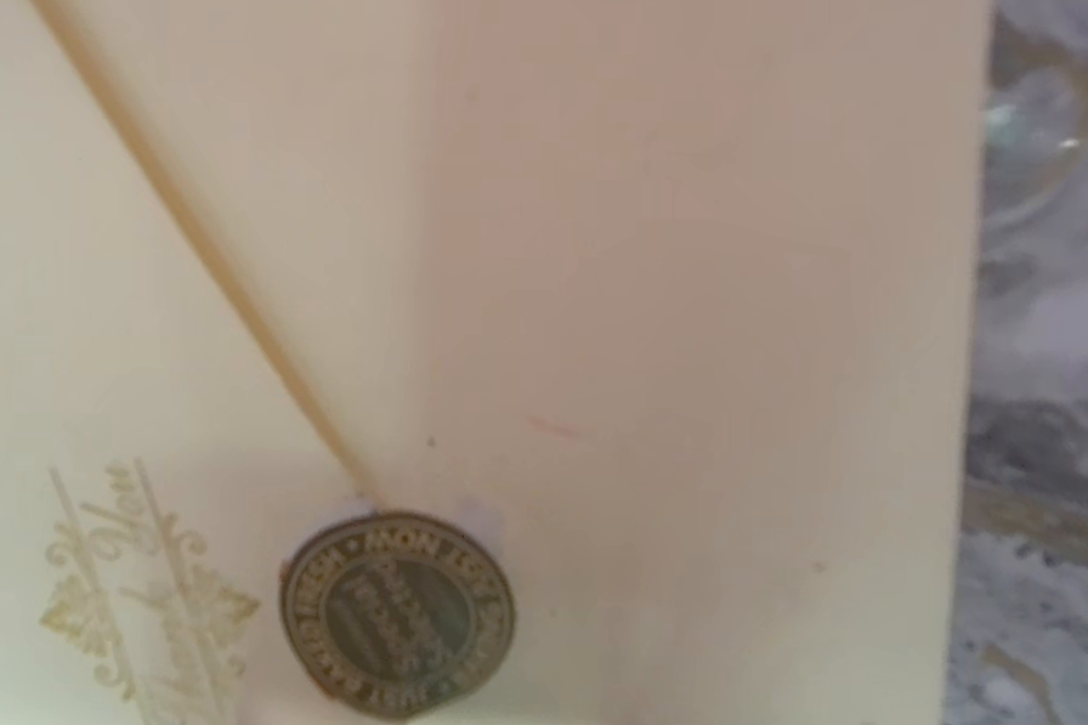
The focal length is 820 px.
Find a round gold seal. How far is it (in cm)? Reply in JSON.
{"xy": [397, 604], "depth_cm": 8.7}
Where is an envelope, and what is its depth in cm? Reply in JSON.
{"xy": [316, 52], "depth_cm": 6.9}
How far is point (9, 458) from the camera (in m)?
0.09
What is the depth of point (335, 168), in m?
0.07
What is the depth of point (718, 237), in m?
0.07
